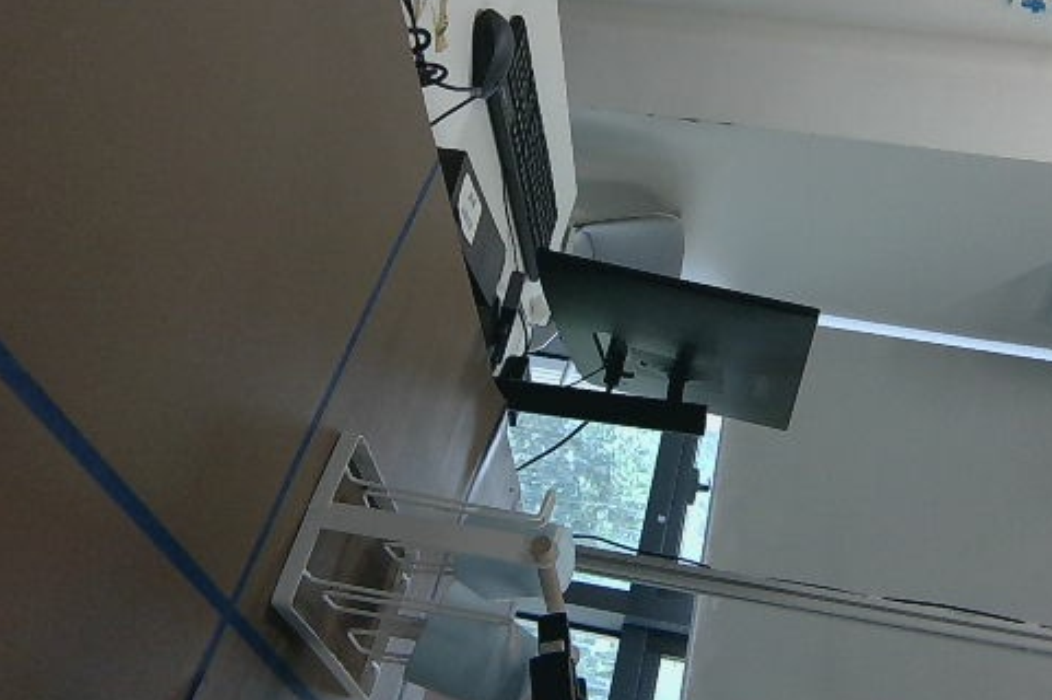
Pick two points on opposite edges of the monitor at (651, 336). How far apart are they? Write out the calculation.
Physical size ≈ 30.8 cm
Opposite edges: (554, 315), (802, 369)
Size in pixels = √((802 - 554)² + (369 - 315)²) = 254 px
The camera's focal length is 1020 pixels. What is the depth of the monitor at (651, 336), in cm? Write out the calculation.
Distance from the camera = focal length · physical size / size in pixels = 1020 · 30.8 / 254 = 123.7 cm
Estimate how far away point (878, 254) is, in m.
2.74
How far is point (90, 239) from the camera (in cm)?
45.0
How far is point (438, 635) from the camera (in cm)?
70.4
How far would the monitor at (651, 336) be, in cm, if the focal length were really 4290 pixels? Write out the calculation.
Distance from the camera = focal length · physical size / size in pixels = 4290 · 30.8 / 254 = 520.2 cm
